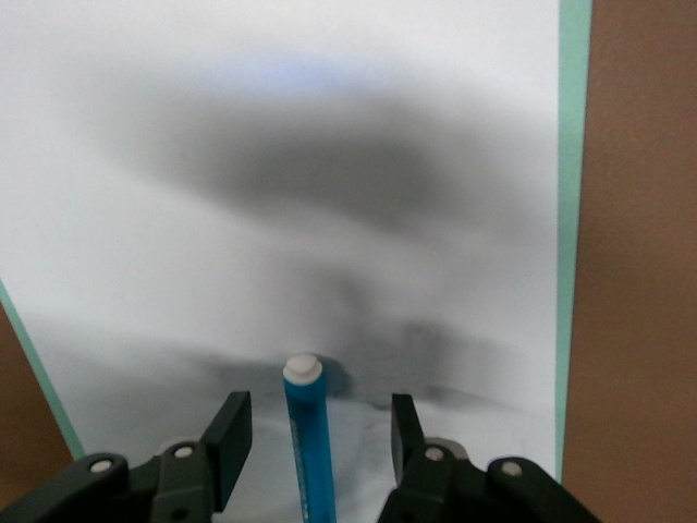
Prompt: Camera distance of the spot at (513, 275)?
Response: 154 millimetres

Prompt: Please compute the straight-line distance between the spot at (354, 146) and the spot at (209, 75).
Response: 52 millimetres

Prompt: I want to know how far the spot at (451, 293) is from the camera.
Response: 158 millimetres

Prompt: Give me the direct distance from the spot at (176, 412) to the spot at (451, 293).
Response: 128 millimetres

